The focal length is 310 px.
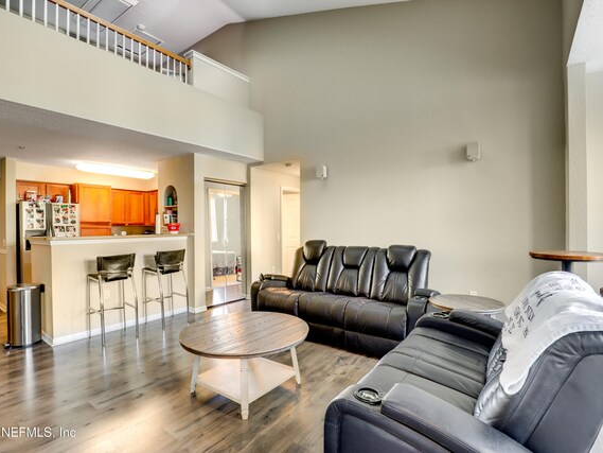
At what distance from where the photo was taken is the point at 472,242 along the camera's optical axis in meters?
3.77

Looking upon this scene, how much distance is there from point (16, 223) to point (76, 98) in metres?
3.36

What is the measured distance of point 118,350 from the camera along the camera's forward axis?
335 centimetres

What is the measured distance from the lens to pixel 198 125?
438 centimetres

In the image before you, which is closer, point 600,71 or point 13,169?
point 600,71

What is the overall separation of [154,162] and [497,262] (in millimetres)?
5539

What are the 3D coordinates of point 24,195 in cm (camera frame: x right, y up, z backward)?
(-518, 57, -574)

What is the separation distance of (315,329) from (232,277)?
8.64ft

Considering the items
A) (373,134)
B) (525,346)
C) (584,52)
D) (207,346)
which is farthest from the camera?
(373,134)

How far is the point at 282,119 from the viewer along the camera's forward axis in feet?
17.3

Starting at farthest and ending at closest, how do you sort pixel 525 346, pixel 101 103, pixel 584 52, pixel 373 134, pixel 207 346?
pixel 373 134
pixel 101 103
pixel 584 52
pixel 207 346
pixel 525 346

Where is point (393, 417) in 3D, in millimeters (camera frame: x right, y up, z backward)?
(334, -692, -1128)

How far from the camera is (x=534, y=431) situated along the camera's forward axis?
100 centimetres

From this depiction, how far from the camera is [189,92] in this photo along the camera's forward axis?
428 cm

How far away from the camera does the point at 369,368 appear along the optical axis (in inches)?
115

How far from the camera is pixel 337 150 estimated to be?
4753mm

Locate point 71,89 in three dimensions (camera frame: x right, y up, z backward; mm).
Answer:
(-2344, 1393, -3133)

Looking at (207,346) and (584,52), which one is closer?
(207,346)

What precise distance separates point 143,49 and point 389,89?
491cm

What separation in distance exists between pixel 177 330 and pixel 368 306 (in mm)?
2496

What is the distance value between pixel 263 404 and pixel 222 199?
3.78m

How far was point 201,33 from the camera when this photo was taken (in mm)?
6083

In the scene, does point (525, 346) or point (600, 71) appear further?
point (600, 71)
